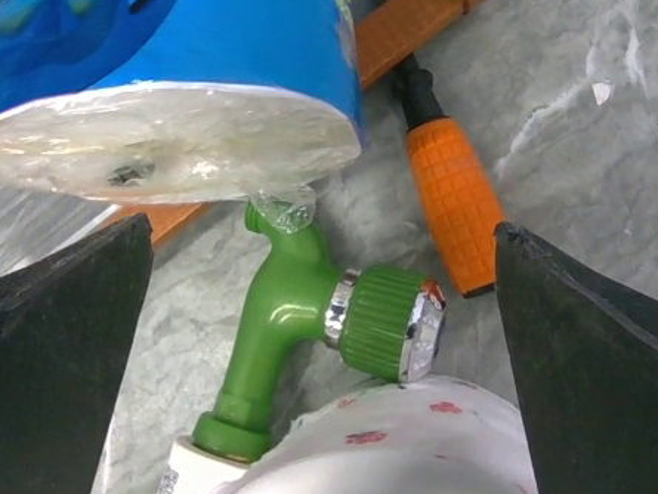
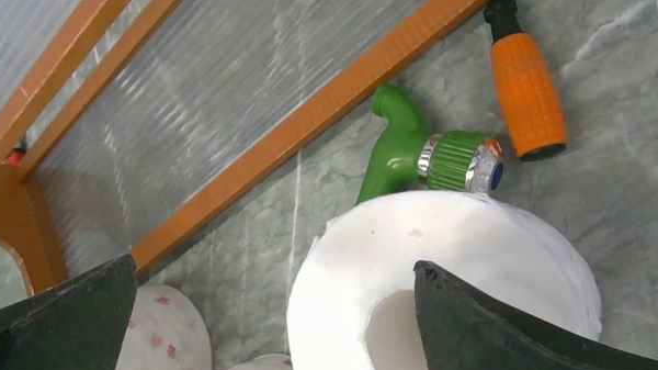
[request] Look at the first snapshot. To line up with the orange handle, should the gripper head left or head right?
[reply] right
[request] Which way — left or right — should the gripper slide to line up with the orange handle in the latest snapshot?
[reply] right
